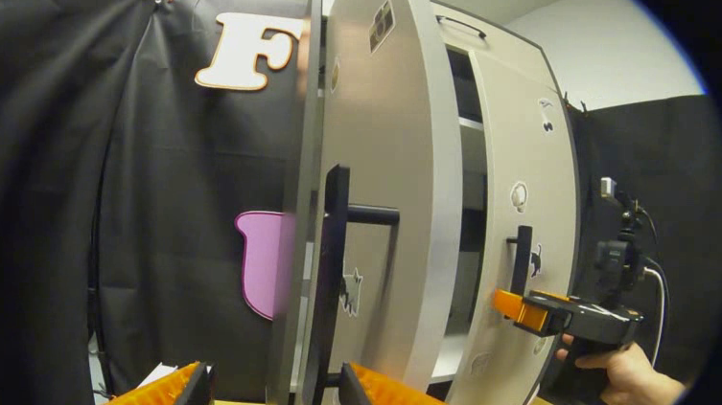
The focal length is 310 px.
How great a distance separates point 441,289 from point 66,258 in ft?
1.98

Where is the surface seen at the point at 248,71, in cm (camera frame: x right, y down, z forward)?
(-24.2, -36.5, 63.7)

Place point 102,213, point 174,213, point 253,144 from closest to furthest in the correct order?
point 102,213 < point 174,213 < point 253,144

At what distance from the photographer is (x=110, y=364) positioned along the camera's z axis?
0.42 m

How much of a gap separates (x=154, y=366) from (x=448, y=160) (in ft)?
2.51

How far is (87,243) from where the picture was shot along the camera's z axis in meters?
0.40

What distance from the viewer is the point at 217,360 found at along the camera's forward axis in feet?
1.86

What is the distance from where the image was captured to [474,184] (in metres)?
0.78

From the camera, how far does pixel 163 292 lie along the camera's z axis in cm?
53.2

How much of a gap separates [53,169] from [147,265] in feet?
1.02

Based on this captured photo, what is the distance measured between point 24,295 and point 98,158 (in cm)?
33.7

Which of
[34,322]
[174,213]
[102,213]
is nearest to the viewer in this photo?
[34,322]

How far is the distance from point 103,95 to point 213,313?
601 millimetres

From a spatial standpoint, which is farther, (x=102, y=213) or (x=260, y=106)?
(x=260, y=106)

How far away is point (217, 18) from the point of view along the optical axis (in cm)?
61.9

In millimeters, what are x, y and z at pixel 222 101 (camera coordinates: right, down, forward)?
(-298, -275, 619)

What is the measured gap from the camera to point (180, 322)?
0.54 m

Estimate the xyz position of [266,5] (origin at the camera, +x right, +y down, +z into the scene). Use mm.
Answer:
(-210, -648, 673)

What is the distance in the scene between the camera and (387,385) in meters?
0.11

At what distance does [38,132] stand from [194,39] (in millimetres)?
481

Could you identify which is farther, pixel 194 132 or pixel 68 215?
pixel 194 132

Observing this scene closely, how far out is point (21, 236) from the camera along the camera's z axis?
0.25 m

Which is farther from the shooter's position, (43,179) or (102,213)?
(102,213)
